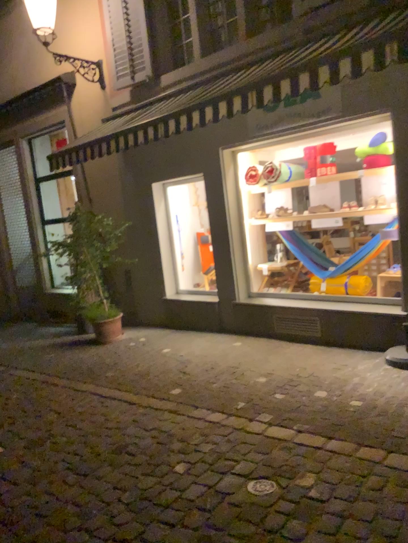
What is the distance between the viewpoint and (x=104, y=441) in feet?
11.6

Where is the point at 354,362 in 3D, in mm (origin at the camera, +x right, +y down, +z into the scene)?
(1454, 932, 4363)

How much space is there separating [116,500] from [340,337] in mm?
3078

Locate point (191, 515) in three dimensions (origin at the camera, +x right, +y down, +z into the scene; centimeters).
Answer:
(-6, 137, 250)

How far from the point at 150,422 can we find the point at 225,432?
0.70 m

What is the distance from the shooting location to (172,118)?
4.60m

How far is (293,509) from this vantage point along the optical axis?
2457 millimetres

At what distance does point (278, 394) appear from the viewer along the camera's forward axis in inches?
155

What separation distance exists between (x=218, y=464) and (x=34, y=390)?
9.05 ft

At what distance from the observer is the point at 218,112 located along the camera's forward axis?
4.15 meters

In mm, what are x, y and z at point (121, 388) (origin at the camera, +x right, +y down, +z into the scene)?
(-835, 1253, 4648)

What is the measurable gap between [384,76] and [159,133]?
2.26m

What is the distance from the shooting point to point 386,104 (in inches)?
171

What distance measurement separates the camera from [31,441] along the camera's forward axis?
371 centimetres

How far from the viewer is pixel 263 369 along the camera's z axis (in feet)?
15.0

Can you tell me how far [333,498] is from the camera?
8.21 feet

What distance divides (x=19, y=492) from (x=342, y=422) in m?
2.26
